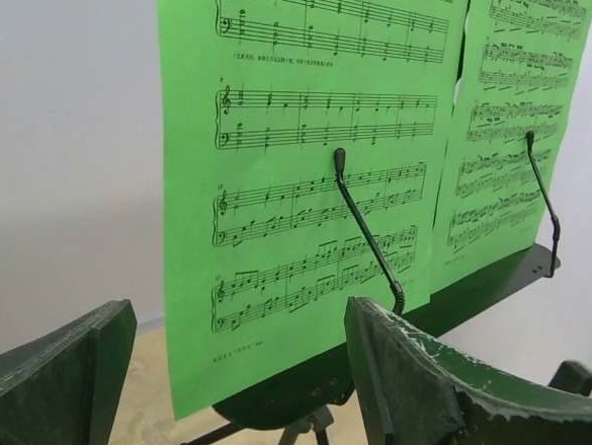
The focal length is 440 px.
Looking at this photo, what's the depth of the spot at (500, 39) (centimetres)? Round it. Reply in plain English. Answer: The estimated depth of the spot at (500, 39) from the camera is 31cm.
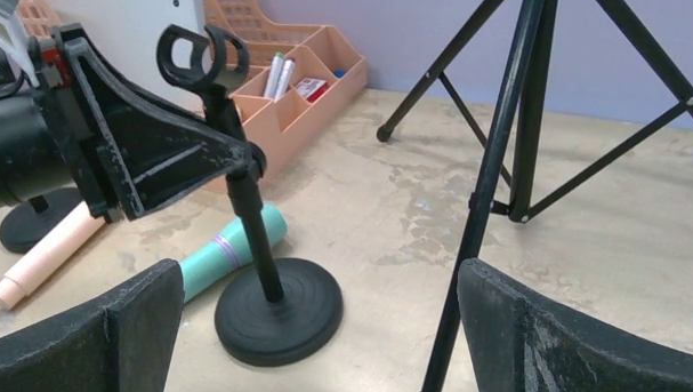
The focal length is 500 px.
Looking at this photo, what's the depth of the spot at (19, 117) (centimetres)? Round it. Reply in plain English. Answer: The estimated depth of the spot at (19, 117) from the camera is 25cm.
